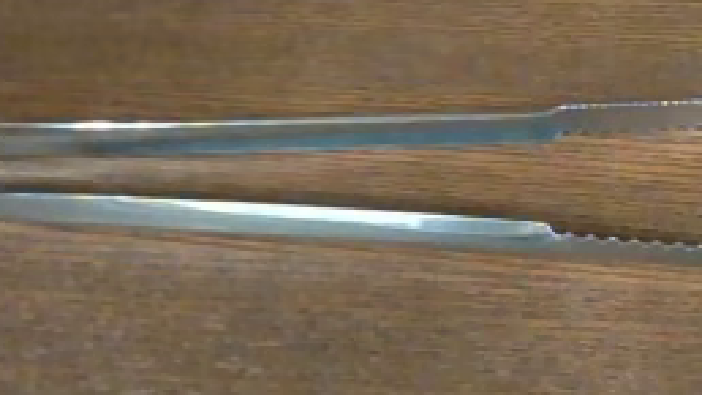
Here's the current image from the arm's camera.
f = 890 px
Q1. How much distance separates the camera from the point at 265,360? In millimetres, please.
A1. 217 millimetres

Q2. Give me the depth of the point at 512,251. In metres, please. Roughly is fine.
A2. 0.21 metres

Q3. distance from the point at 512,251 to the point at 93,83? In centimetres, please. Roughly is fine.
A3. 14 centimetres

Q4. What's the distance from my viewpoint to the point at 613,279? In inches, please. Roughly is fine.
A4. 8 inches

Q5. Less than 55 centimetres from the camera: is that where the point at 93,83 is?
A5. yes

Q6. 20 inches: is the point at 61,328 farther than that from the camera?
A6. no

